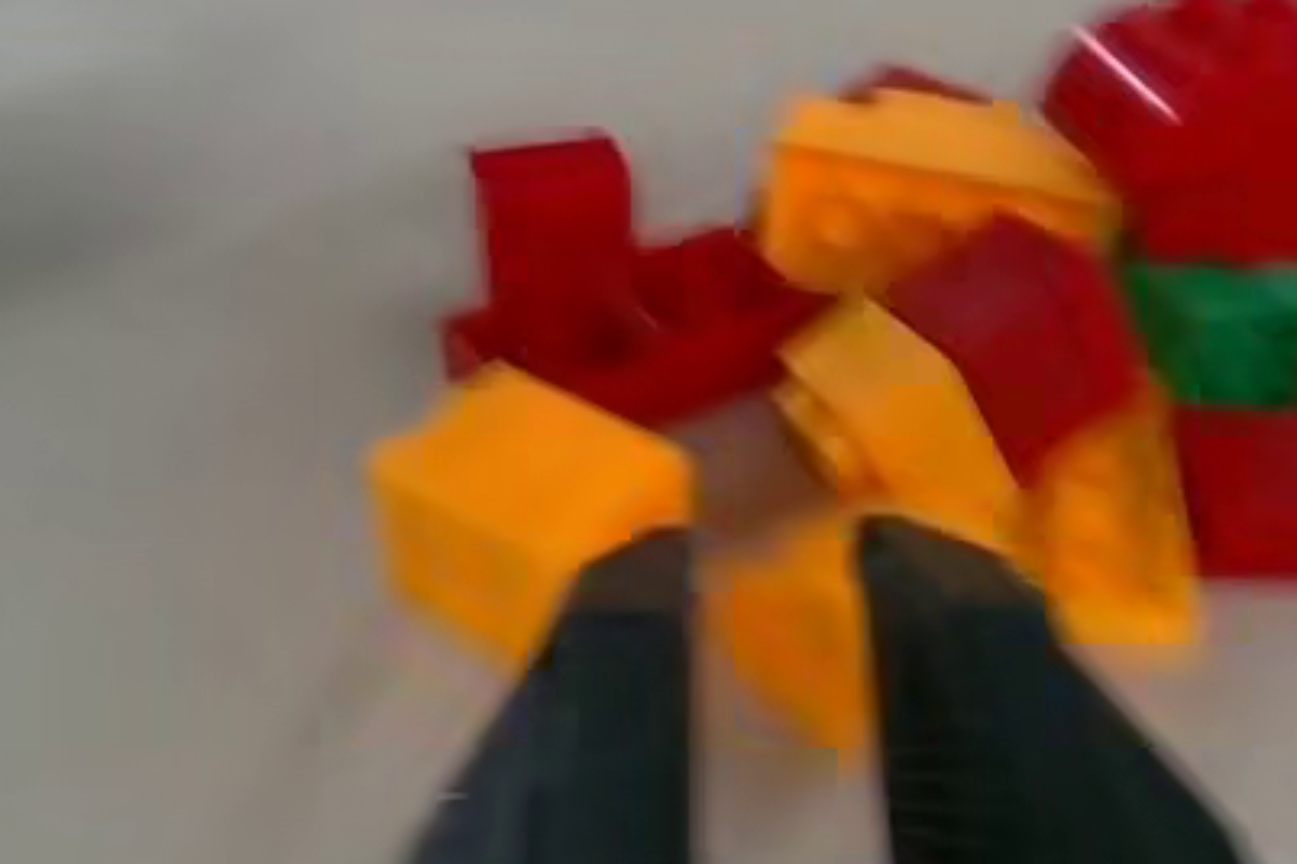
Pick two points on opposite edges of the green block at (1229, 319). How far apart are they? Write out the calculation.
Real span ≈ 2.6 cm
Edges: (1228, 405), (1231, 266)
Span in pixels = √((1231 − 1228)² + (405 − 266)²) = 139 px
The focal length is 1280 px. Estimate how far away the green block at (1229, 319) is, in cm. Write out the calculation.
Distance = focal length × real span / span in pixels = 1280 × 2.6 / 139 = 23.9 cm
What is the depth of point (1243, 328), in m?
0.224
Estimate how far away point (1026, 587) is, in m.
0.083
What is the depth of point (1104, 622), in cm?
19.9
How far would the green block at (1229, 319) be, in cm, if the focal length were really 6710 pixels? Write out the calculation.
Distance = focal length × real span / span in pixels = 6710 × 2.6 / 139 = 125.5 cm
